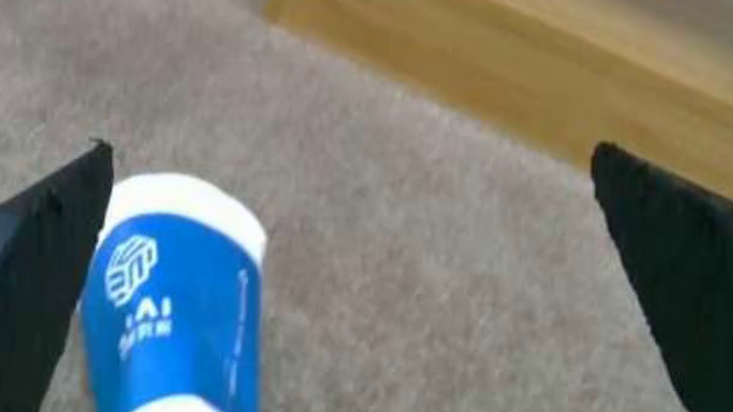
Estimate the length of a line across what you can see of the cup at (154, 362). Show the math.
Actual size ≈ 7.2 cm
Edge pixels: (88, 360), (258, 367)
Apparent size = √((258 - 88)² + (367 - 360)²) = 170 px
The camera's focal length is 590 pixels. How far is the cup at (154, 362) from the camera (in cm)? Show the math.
Depth = focal length · actual size / apparent size = 590 · 7.2 / 170 = 25.0 cm
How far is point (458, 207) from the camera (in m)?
0.47
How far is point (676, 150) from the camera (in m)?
0.53
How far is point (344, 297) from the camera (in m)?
0.37
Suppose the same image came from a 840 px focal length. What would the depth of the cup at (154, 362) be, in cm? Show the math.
Depth = focal length · actual size / apparent size = 840 · 7.2 / 170 = 35.6 cm
